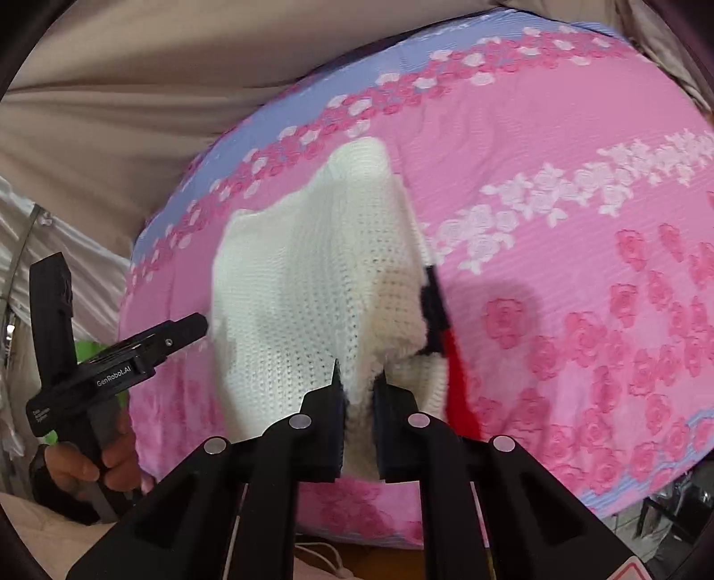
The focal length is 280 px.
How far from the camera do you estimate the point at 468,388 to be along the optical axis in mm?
186

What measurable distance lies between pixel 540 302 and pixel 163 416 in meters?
0.556

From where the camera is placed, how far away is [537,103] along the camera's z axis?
209 mm

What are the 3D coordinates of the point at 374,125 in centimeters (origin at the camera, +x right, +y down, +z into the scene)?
(2.3, -23.2, 31.4)

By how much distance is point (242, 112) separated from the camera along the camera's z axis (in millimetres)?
550

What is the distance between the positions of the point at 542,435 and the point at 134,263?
3.337 feet

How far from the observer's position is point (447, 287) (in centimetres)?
21.5

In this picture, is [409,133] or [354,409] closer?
[354,409]

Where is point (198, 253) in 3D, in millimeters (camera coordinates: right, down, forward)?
(-284, -84, 433)

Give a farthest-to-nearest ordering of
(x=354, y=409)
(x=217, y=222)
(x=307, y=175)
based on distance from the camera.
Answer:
1. (x=217, y=222)
2. (x=307, y=175)
3. (x=354, y=409)

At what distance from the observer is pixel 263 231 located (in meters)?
0.243

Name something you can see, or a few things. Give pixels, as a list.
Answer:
- garment (303, 277)

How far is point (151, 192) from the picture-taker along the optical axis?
26.03 inches

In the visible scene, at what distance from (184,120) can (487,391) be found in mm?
823

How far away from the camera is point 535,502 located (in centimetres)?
4.7

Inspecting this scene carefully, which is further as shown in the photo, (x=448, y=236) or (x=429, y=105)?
(x=429, y=105)

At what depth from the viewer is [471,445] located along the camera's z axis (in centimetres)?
7.2

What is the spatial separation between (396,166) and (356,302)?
216mm
